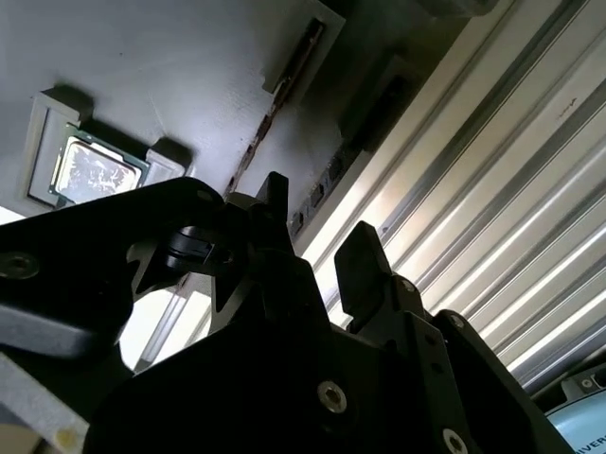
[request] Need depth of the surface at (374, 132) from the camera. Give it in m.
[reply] Maybe 0.146 meters.
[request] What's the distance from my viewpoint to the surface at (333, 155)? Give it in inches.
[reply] I'd estimate 6.8 inches.
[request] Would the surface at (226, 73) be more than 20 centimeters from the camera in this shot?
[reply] No
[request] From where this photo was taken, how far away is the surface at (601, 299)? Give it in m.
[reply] The surface at (601, 299) sits about 0.226 meters away.
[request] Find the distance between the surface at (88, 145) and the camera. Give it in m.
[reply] The surface at (88, 145) sits about 0.162 meters away.
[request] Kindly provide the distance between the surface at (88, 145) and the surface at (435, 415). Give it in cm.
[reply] My estimate is 16.6 centimeters.
